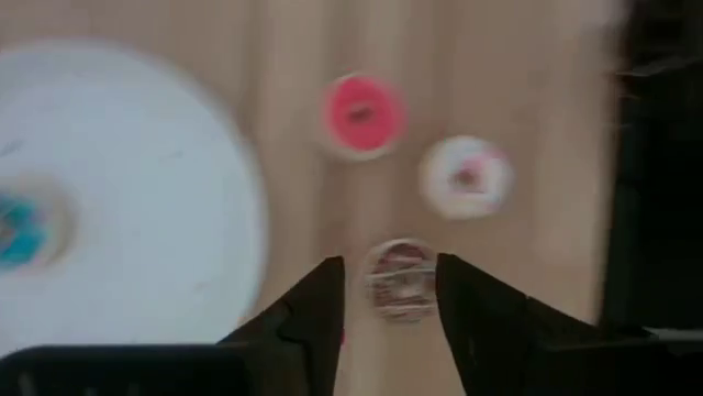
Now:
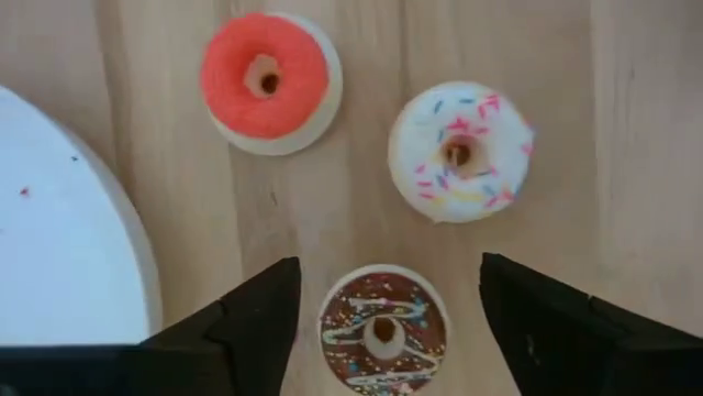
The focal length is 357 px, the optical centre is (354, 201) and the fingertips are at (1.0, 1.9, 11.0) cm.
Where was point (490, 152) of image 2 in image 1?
[484, 180]
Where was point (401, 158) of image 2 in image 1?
[433, 176]
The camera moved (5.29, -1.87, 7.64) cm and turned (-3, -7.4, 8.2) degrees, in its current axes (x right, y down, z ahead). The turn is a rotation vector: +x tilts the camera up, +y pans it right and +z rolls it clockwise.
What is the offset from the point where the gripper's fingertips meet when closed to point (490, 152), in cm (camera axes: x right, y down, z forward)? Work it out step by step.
Match in image 1: (484, 180)
Lens distortion: small
Corrected for the turn = (484, 180) rotated by (3, 7.4, -8.2) degrees = (534, 136)
Parallax in x = 534 - 490 = 44 px
Pixels from centre = 534 - 354 = 180 px
Depth = (focal length * move right - pixels from centre * move ahead) / parallax = (357 * 5.29 - 180 * 7.64) / 44 = (1888.53 - 1375.2) / 44 = 513.33 / 44 = 11.7 cm
Right of the camera = (x - centre x) * depth / focal length = (490 - 354) * 11.7 / 357 = 4.5 cm
Down from the camera = (y - centre y) * depth / focal length = (152 - 201) * 11.7 / 357 = -1.6 cm
From the fingertips = (right, down, depth) - fingertips = (4.5, -1.6, 11.7) - (1.0, 1.9, 11.0) = (3.5, -3.5, 0.7) cm
Between the fingers? no
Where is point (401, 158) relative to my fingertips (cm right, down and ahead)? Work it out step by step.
Match in image 1: (433, 176)
Lens distortion: small
Corrected for the turn = (433, 176) rotated by (3, 7.4, -8.2) degrees = (478, 141)
Parallax in x = 478 - 401 = 77 px
Pixels from centre = 478 - 354 = 124 px
Depth = (focal length * move right - pixels from centre * move ahead) / parallax = (357 * 5.29 - 124 * 7.64) / 77 = (1888.53 - 947.36) / 77 = 941.17 / 77 = 12.2 cm
Right of the camera = (x - centre x) * depth / focal length = (401 - 354) * 12.2 / 357 = 1.6 cm
Down from the camera = (y - centre y) * depth / focal length = (158 - 201) * 12.2 / 357 = -1.5 cm
From the fingertips = (right, down, depth) - fingertips = (1.6, -1.5, 12.2) - (1.0, 1.9, 11.0) = (0.6, -3.4, 1.2) cm
Between the fingers? no
